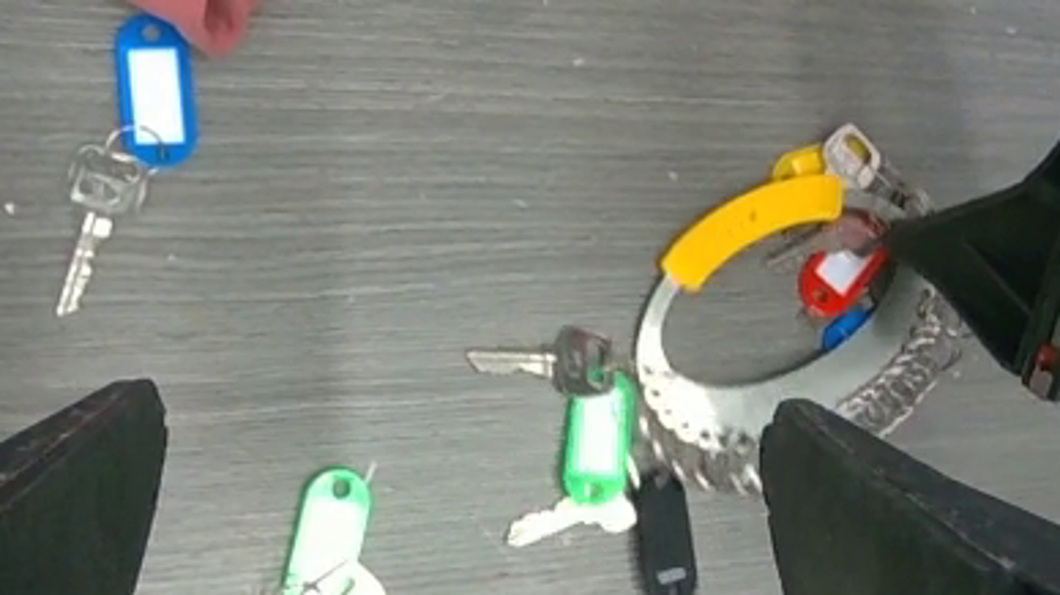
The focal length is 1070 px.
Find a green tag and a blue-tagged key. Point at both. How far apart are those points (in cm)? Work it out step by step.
Green tag: pixel (340, 500), depth ≈ 34.0 cm
Blue-tagged key: pixel (157, 94), depth ≈ 32.9 cm
Gap in the image plane ≈ 13.9 cm
Depth gap = 34.0 - 32.9 = 1.1 cm
Straight-line distance = √(gap in the image plane² + depth gap²) = √(13.9² + 1.1²) = 13.9 cm
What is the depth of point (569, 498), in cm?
36.9
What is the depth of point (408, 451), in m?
0.352
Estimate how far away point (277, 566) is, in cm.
33.6
